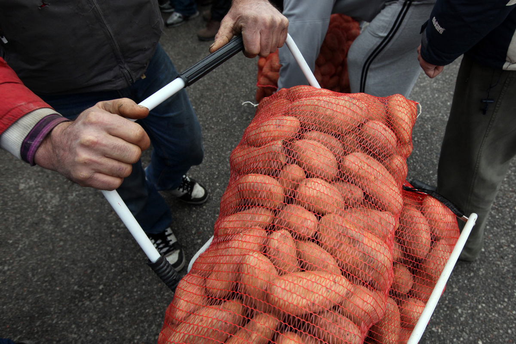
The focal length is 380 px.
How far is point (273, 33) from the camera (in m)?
0.663
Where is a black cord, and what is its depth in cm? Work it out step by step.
Position in the image: (488, 89)
Edge pixels: (483, 114), (493, 69)
Size in the image = sqrt((493 - 483)^2 + (114 - 69)^2) = 46 px
Physical size: about 9.5 cm
Depth = focal length * physical size / size in the image = 380 * 9.5 / 46 = 78.5 cm
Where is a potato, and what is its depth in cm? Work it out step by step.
Position in the image: (329, 113)
Edge pixels: (287, 111), (367, 116)
Size in the image = sqrt((367 - 287)^2 + (116 - 111)^2) = 80 px
Physical size: about 13.2 cm
Depth = focal length * physical size / size in the image = 380 * 13.2 / 80 = 62.7 cm
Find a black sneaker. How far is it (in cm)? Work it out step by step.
Position in the image: (168, 248)
Edge pixels: (158, 233), (183, 267)
Size in the image = sqrt((183 - 158)^2 + (267 - 233)^2) = 42 px
Physical size: about 12.3 cm
Depth = focal length * physical size / size in the image = 380 * 12.3 / 42 = 111.3 cm
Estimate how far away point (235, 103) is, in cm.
159.0
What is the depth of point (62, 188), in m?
1.326
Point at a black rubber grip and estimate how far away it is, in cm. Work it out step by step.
Position in the image: (212, 61)
Edge pixels: (183, 80), (243, 41)
Size in the image = sqrt((243 - 183)^2 + (80 - 41)^2) = 72 px
Physical size: about 11.2 cm
Depth = focal length * physical size / size in the image = 380 * 11.2 / 72 = 59.1 cm
